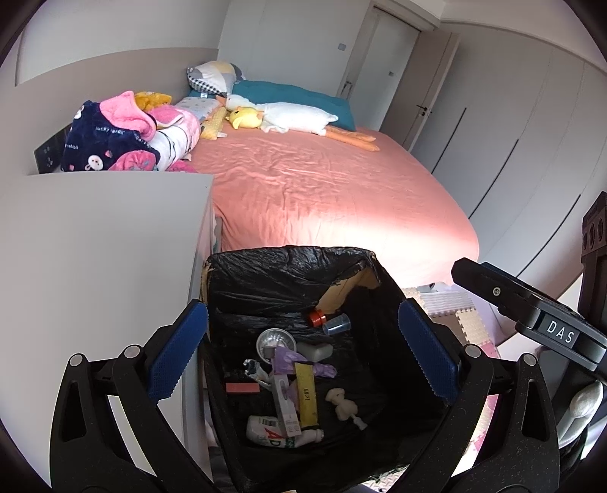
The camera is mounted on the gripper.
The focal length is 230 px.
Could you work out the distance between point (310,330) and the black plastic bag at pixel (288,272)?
18.4 cm
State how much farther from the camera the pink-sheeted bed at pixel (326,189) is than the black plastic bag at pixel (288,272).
57.7 cm
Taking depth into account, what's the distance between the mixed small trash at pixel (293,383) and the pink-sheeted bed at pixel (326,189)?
78.1 cm
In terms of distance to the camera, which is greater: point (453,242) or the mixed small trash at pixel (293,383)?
Point (453,242)
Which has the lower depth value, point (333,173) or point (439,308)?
Point (333,173)
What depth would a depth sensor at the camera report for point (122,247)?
20.6 cm
